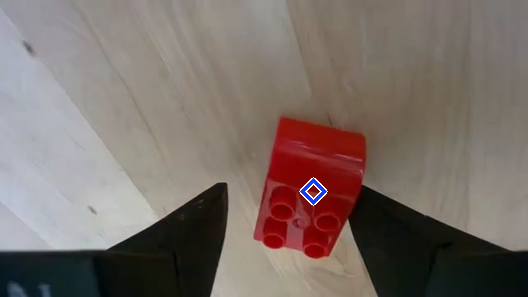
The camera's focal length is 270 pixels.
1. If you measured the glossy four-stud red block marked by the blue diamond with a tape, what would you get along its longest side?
It's 49 mm long.
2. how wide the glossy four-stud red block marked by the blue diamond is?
31 mm wide.
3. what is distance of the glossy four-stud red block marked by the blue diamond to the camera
Close to 90 mm.
